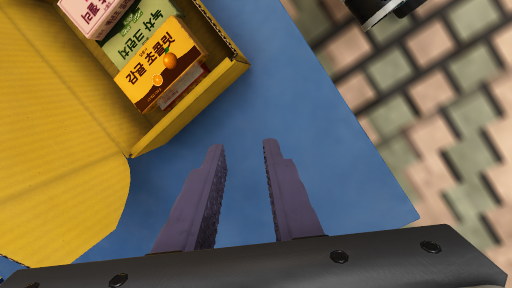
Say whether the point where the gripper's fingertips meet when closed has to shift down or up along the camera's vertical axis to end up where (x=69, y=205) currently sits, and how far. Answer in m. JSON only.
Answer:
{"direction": "down", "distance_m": 0.044}

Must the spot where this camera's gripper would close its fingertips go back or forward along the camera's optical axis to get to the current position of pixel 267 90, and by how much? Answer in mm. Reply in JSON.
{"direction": "forward", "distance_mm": 124}

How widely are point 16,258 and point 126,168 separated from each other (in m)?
0.13

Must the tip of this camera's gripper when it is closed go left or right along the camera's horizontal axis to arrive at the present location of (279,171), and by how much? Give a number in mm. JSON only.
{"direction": "right", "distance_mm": 22}

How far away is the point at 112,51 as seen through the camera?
13.16 inches

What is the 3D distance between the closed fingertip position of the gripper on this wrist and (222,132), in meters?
0.16

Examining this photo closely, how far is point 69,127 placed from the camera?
10.63 inches

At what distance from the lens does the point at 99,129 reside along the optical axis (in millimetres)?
297

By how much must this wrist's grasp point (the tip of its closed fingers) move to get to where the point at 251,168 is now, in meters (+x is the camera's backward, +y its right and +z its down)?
(-0.153, 0.003, 0.025)

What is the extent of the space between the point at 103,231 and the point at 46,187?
6.0 cm

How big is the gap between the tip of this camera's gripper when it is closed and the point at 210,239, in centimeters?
9.5

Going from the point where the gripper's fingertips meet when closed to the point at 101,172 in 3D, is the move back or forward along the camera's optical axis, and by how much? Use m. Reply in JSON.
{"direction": "forward", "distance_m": 0.059}

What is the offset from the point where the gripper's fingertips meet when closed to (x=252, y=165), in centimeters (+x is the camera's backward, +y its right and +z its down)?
(-15.2, 0.4, 2.1)

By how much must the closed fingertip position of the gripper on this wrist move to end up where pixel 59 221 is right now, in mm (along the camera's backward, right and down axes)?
(-5, -152, 55)

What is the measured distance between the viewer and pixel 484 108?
965mm

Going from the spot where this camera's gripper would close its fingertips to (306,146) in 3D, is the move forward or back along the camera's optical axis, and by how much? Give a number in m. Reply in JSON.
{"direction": "forward", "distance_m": 0.131}

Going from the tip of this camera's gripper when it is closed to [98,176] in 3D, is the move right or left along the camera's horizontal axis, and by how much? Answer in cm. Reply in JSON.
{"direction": "left", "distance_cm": 15.0}

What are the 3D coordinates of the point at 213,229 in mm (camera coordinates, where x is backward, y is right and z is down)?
(-131, -21, 43)

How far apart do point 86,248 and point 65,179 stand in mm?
67

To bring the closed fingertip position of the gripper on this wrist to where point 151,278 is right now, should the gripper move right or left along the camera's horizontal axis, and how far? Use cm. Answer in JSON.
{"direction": "left", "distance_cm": 1.8}
